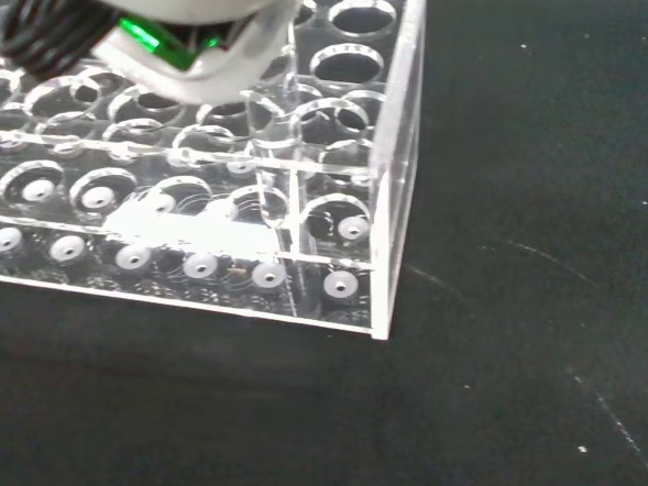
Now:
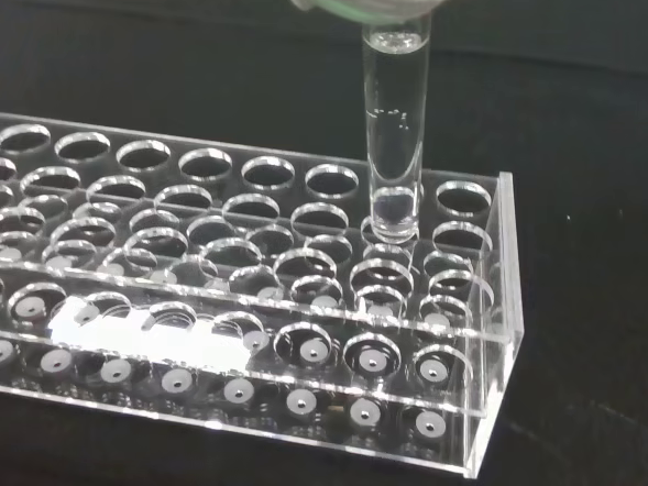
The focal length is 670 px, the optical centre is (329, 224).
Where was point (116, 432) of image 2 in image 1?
out of view
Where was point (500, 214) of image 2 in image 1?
[401, 32]
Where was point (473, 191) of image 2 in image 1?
[377, 9]
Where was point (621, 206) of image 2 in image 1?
[606, 37]
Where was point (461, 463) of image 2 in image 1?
[369, 323]
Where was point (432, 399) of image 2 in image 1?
[335, 255]
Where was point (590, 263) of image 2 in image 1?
[557, 103]
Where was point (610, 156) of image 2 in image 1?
out of view
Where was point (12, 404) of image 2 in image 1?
out of view
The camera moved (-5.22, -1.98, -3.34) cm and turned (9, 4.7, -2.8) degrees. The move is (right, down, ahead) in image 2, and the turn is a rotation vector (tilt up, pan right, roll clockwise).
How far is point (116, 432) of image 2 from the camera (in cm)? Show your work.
In image 1: out of view, so can't triangulate
Estimated depth ~ 23.8 cm
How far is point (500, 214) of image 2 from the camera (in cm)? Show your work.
In image 1: (401, 32)
Lens distortion: small
With the camera's turn undone = (401, 32) rotated by (-9, -4.7, 2.8) degrees = (351, 145)
Parallax in x = 351 - 500 = -149 px
Pixels from centre = 351 - 329 = 22 px
Depth = (focal length * move right - pixels from centre * move ahead) / parallax = (670 * (-5.22) - 22 * (-3.34)) / (-149) = (-3497.4 - (-73.48)) / (-149) = -3423.92 / (-149) = 23.0 cm
